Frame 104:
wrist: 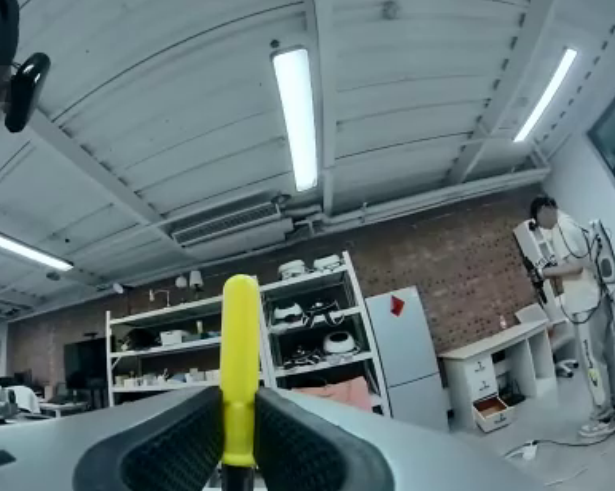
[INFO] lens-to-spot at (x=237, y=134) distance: 191 centimeters.
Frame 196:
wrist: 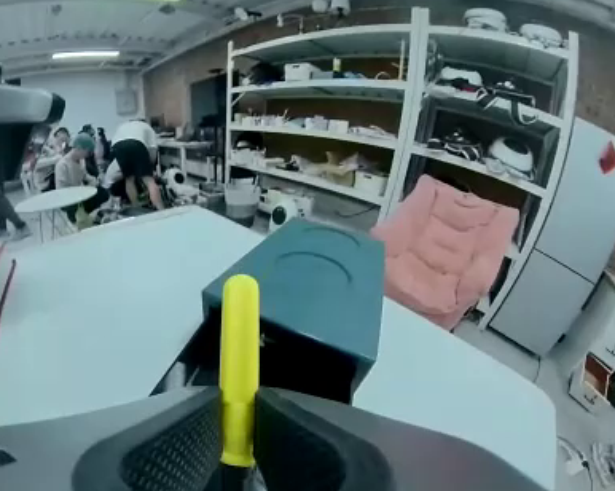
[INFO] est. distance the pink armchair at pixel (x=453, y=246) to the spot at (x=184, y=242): 150 centimeters.
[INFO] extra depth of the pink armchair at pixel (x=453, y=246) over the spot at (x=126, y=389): 128 centimeters.
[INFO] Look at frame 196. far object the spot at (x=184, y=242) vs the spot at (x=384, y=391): The spot at (x=184, y=242).
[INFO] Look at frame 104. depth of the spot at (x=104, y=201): 192 centimeters.
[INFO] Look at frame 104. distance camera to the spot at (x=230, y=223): 261 centimeters.
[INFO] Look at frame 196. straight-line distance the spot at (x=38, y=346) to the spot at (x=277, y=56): 317 centimeters.
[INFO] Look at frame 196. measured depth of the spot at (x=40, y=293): 20 centimeters.
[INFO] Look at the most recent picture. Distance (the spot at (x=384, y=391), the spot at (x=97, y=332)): 32 centimeters.
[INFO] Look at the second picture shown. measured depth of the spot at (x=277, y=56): 239 centimeters.
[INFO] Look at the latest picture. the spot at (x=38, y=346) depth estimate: 14 centimeters.
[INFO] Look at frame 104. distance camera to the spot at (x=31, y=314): 292 centimeters.
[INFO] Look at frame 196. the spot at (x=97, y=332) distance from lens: 19 centimeters.
